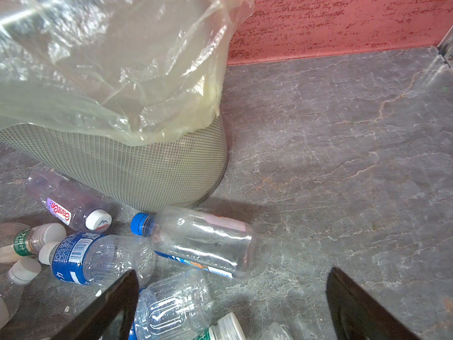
forward gap from the fingertips along the approach axis to the blue-capped bottle located at (201,240) (inches): 4.9
the blue-capped bottle located at (201,240) left-right offset from the jaws (inches; count left as positive): 1.3
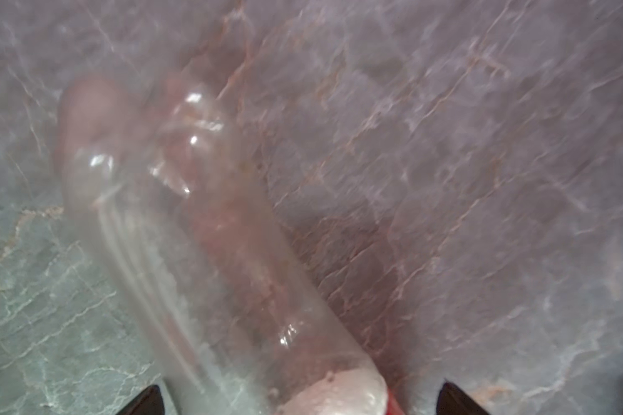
forward gap from the fingertips along the approach axis to the red-label bottle located at (212,259) (inches): 1.9
the red-label bottle located at (212,259) left-right offset from the jaws (inches; positive means left): 1.4
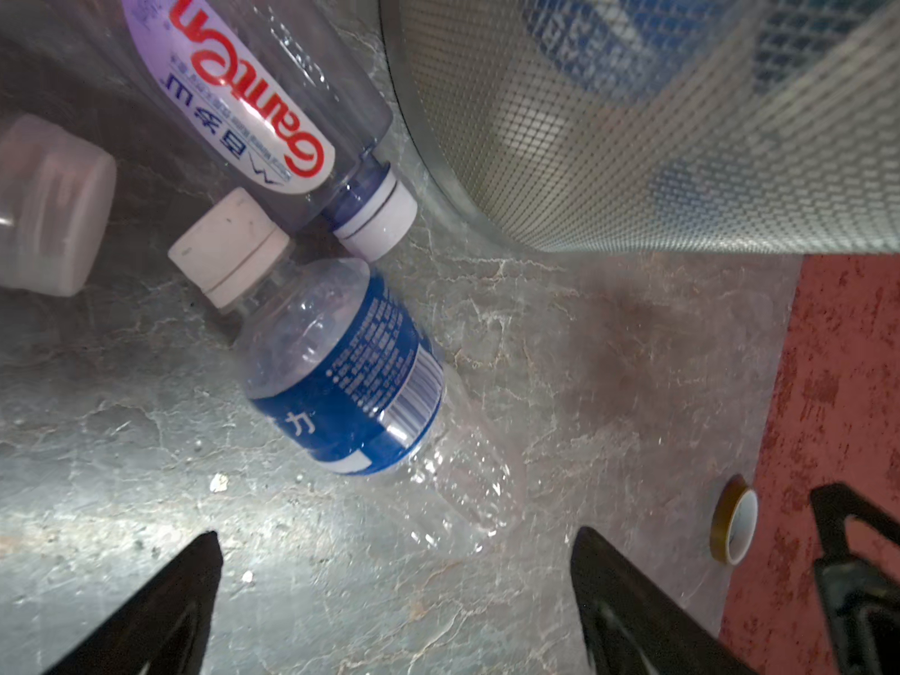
forward gap from the fingertips along the approach axis to the white-and-lilac label located at (257,106) (inches): 2.3
the white-and-lilac label located at (257,106) left-right offset from the jaws (inches; count left as positive): 1.4
